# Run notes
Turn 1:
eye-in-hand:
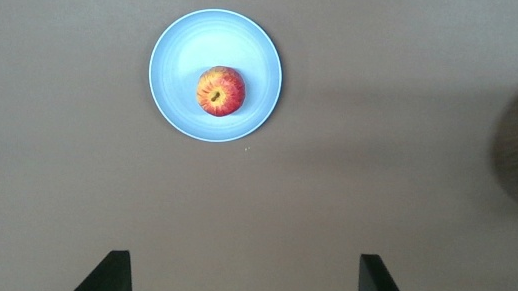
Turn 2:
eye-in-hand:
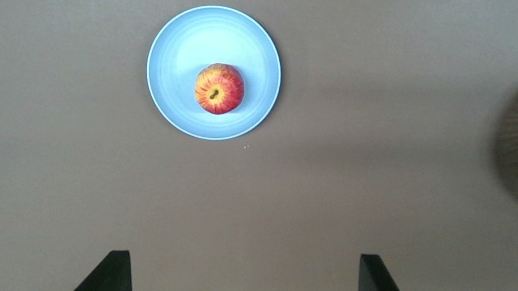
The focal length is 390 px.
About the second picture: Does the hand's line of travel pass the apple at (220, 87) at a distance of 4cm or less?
no
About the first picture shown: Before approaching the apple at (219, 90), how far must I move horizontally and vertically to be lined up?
6.2cm to the left; 8.4cm up
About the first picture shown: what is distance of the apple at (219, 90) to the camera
54.7cm
